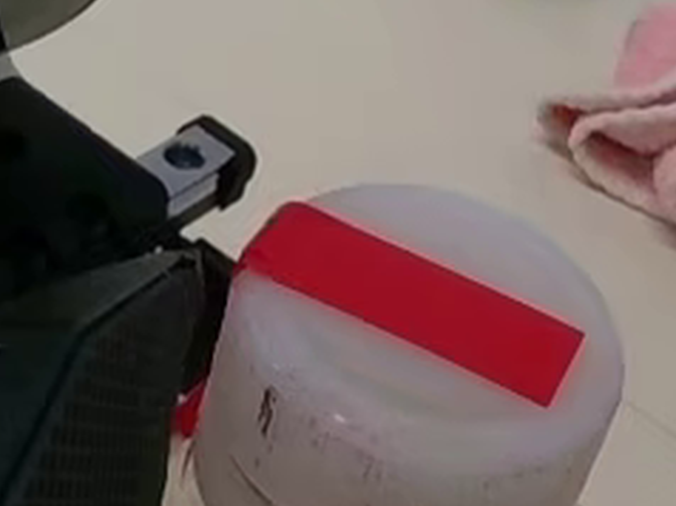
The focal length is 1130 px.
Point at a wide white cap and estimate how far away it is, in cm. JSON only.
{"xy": [382, 484], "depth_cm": 10.1}
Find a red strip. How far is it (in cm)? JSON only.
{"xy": [330, 262], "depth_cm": 10.9}
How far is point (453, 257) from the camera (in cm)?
11.1
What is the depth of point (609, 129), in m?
0.477
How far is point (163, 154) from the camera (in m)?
0.163
